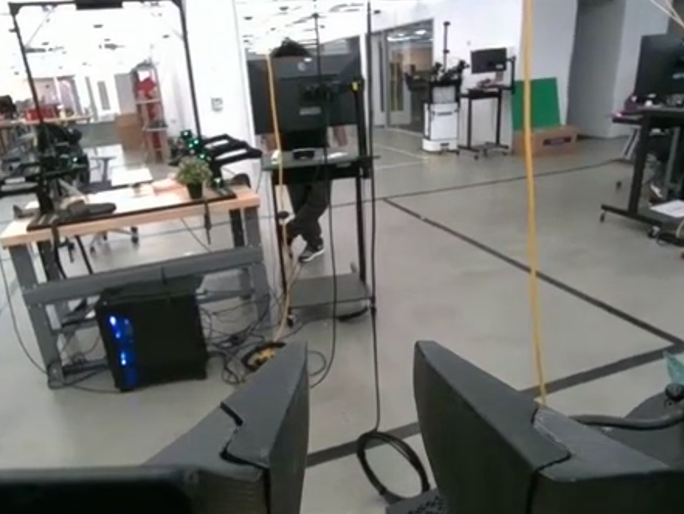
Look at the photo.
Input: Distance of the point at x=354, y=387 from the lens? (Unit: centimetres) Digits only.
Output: 240.9
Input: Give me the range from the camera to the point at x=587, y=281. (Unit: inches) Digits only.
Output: 140.3
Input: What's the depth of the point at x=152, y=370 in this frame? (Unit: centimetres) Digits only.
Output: 245.8
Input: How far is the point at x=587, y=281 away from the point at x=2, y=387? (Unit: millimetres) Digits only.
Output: 3677
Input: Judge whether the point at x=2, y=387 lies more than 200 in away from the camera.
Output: No.
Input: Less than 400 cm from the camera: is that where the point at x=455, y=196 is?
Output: No.
